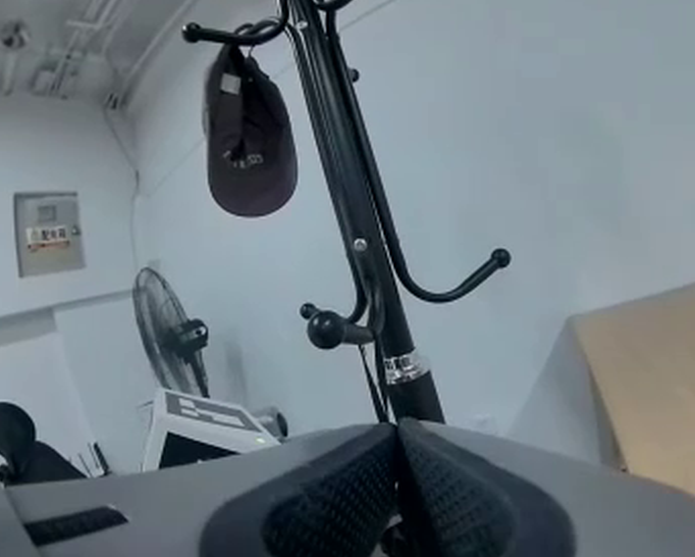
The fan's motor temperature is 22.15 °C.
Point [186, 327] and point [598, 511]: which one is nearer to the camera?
point [598, 511]
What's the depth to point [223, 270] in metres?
1.80 m
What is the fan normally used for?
Moving air to cool people
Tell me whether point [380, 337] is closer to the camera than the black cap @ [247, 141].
yes
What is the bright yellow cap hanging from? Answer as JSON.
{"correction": "the cap is dark, not bright yellow", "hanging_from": "a hook on the black stand"}
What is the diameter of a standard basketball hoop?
18 inches (about 46 cm)
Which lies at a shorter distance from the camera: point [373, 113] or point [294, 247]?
point [373, 113]
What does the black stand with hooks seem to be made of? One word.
Metal
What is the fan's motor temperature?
22.15 °C
